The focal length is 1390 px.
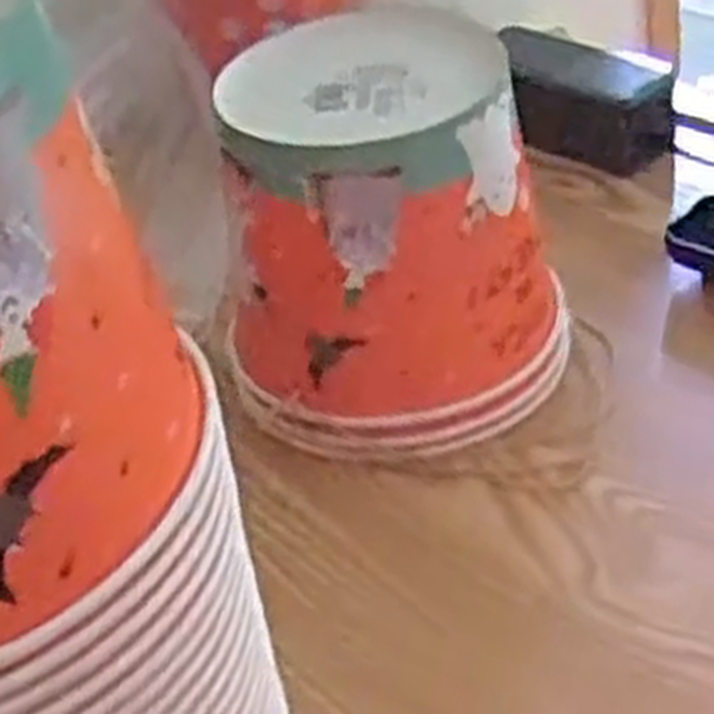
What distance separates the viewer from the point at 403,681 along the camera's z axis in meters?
0.534

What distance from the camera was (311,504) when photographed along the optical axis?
0.619m

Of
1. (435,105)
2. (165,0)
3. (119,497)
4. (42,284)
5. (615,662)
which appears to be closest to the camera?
(42,284)

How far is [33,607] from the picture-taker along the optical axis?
0.330m

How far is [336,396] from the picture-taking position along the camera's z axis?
61.9cm

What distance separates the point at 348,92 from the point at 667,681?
27.5 cm

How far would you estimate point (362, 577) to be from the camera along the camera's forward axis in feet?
1.909

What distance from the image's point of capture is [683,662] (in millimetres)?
521

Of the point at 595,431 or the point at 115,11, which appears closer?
the point at 595,431

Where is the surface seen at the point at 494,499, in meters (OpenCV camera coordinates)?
(0.059, 0.060, 0.600)

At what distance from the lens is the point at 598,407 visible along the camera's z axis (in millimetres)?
620

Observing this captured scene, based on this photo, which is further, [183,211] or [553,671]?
[183,211]

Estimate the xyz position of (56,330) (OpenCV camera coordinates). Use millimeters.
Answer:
(-68, -6, 315)

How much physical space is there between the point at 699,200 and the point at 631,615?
27.5cm

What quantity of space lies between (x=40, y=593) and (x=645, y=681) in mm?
267

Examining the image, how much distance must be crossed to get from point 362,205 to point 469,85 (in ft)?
0.256

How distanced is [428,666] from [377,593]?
0.146ft

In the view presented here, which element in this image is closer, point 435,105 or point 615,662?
point 615,662

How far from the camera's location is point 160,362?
358 mm

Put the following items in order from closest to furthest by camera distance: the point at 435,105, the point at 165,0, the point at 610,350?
the point at 435,105 → the point at 610,350 → the point at 165,0

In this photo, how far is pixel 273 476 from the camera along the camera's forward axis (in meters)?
0.635

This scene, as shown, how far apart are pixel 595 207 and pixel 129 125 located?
29.2 cm

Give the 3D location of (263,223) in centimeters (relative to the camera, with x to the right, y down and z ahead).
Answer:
(-4.0, -5.7, 58.8)
